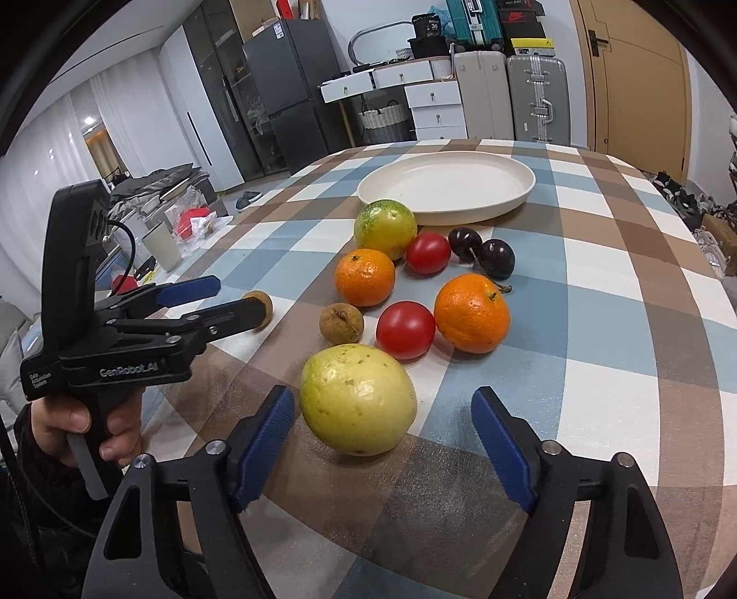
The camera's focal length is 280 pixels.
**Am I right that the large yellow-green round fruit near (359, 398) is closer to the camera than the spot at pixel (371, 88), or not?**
Yep.

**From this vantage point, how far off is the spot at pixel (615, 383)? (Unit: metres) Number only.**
0.122

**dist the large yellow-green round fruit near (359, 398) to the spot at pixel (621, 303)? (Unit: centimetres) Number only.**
20.1

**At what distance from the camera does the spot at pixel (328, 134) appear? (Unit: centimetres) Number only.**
205.4

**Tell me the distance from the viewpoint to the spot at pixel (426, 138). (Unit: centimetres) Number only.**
175.8

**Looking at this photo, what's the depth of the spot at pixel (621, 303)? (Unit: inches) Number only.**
6.2

